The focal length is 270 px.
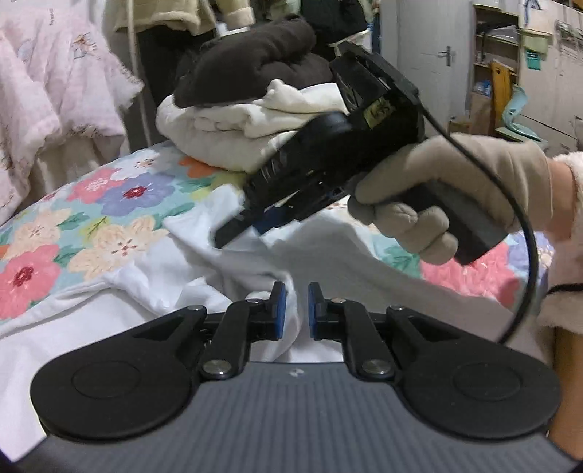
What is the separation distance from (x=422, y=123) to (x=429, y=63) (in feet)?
9.245

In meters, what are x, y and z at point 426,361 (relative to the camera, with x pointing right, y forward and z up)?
(0.034, 0.059, -0.035)

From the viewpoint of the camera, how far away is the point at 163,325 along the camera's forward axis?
7.9cm

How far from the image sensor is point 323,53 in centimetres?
123.2

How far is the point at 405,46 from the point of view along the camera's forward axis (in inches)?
89.30

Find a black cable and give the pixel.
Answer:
(527,232)

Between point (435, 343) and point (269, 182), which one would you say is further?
point (269, 182)

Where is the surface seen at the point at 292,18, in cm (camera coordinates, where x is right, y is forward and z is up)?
(-0.5, 39.9, 38.7)

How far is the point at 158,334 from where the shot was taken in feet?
0.246

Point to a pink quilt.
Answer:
[47, 91]

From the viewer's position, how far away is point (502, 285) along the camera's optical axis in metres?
0.232

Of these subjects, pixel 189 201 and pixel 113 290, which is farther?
pixel 189 201

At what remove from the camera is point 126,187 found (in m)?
0.454

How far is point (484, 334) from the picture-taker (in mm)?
174

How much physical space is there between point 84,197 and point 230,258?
0.425 metres

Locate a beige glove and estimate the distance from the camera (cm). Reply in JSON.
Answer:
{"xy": [469, 170], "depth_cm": 15.2}

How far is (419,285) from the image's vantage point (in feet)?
0.731

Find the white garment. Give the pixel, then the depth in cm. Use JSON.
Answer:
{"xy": [153, 291], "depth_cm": 23.1}

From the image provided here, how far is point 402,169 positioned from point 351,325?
0.118 m

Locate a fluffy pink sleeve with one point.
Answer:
(570, 265)

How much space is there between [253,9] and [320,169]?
1183 mm

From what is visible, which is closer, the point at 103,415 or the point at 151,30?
the point at 103,415

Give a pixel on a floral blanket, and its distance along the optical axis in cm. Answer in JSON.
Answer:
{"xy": [91, 218], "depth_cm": 36.2}
